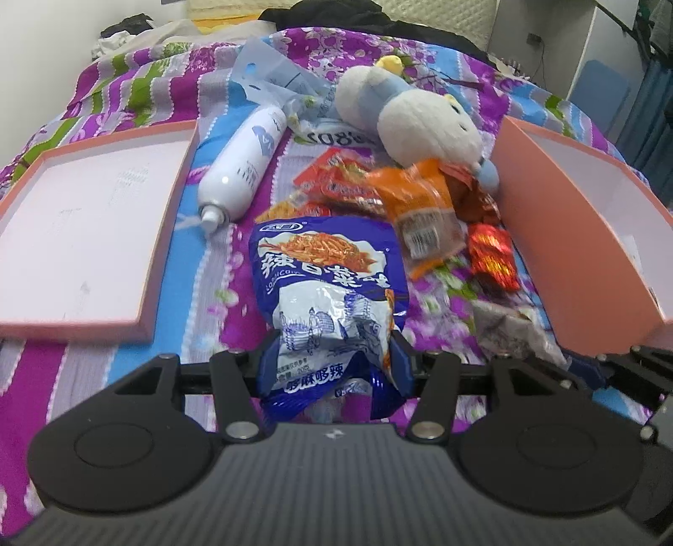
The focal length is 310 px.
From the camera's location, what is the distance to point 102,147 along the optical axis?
381 mm

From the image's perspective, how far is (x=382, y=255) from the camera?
0.22m

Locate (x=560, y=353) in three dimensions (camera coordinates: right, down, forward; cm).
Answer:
(14.5, 5.9, 15.9)

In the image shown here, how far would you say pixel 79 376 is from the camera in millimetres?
174

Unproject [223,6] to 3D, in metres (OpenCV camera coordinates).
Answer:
(-0.630, -1.444, 1.232)

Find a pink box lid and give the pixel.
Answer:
(84, 235)

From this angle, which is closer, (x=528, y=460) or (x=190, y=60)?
(x=528, y=460)

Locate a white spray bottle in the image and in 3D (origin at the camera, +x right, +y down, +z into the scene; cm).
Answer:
(243, 168), at (-9.5, -9.8, 30.4)

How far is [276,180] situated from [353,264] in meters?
0.21

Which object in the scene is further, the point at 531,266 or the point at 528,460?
the point at 531,266

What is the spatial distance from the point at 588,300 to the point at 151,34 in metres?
1.33

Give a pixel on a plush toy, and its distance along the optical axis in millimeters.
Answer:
(420, 121), 317 millimeters

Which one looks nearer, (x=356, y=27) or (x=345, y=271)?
(x=345, y=271)

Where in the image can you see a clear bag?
(278,79)

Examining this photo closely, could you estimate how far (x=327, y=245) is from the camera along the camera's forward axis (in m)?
0.21

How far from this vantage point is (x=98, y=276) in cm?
24.1

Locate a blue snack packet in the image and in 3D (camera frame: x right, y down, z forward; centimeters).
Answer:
[329, 268], at (-0.4, 0.3, 19.6)

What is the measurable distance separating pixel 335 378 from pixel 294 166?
1.030ft

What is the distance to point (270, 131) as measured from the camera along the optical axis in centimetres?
37.2

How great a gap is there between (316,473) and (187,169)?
1.278 ft

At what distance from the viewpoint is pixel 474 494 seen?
0.04 m

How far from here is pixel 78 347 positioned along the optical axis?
7.48 inches
